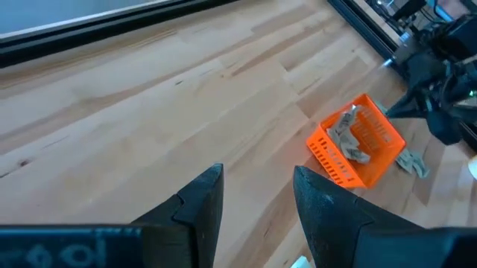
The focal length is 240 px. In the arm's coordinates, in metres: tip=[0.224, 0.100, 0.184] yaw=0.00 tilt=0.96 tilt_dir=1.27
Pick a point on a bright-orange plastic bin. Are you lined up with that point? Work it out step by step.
Bright-orange plastic bin: pixel (373, 130)
Where the gripper would land, going straight down: (182, 239)
Gap right in the image ~ 0.311 m
Gap up in the image ~ 0.192 m
Image right, in the arm's axes = (cos(yaw), sin(yaw)) = (cos(0.00), sin(0.00)) = (1.000, 0.000)
Image up, in the arm's axes = (-sin(yaw), cos(yaw)) = (0.000, 1.000)
Move = gap right * image right + gap up * image up = 0.311 * (1.000, 0.000) + 0.192 * (0.000, 1.000) = (0.311, 0.192) m
Target = tip + move = (0.224, 0.100) + (0.311, 0.192) = (0.535, 0.292) m
Length of the move = sqrt(0.311**2 + 0.192**2) = 0.365 m
Lined up (within 0.02 m)? 0.365 >= 0.02, so no
